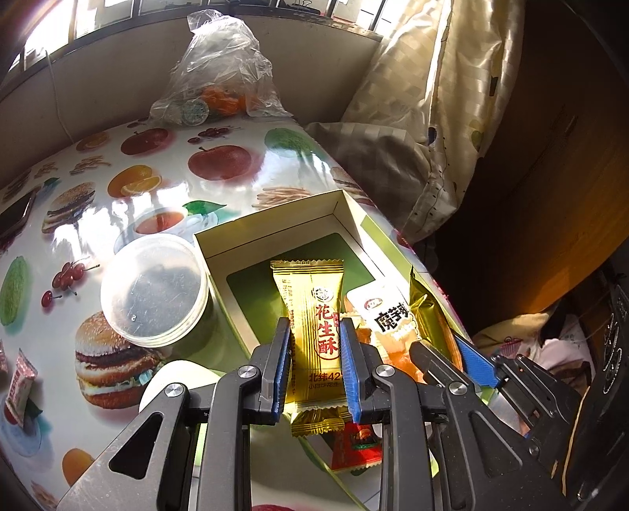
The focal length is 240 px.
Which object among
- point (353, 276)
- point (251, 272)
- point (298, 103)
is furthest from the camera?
point (298, 103)

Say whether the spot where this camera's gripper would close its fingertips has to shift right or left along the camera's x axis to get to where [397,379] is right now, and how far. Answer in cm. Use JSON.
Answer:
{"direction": "right", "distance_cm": 2.9}

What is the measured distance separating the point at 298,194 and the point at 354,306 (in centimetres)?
14.4

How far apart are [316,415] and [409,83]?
69.6 centimetres

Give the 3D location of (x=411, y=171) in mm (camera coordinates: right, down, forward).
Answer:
(233, -219, 510)

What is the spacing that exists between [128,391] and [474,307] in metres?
0.993

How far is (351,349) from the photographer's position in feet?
0.301

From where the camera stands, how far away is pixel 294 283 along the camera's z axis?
0.412 feet

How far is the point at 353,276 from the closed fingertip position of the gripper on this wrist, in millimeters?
96

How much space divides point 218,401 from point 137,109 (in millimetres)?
533

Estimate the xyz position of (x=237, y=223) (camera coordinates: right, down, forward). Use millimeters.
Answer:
(-59, -32, 181)

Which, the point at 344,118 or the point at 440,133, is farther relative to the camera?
the point at 344,118

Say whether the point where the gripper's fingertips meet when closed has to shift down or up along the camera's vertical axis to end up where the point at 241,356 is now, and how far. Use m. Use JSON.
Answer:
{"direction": "down", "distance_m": 0.031}

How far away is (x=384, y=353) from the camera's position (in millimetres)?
167

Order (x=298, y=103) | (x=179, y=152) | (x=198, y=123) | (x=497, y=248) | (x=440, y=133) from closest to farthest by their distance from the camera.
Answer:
(x=179, y=152) < (x=198, y=123) < (x=440, y=133) < (x=298, y=103) < (x=497, y=248)

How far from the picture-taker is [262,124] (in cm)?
34.3

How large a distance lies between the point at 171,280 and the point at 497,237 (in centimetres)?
87.7

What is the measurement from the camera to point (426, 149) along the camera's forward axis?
475 millimetres

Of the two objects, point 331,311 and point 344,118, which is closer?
point 331,311

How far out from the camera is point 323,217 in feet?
0.813

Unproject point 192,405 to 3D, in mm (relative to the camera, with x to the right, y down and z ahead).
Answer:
(-40, 47, 63)

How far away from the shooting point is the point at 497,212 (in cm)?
62.1

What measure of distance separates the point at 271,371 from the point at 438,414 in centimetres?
6.0

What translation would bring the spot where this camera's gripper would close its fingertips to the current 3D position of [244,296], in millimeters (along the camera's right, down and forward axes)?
(-53, -10, 52)

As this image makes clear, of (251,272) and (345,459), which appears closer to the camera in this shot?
(345,459)

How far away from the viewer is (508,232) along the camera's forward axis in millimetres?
594

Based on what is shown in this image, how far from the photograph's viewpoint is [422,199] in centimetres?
51.4
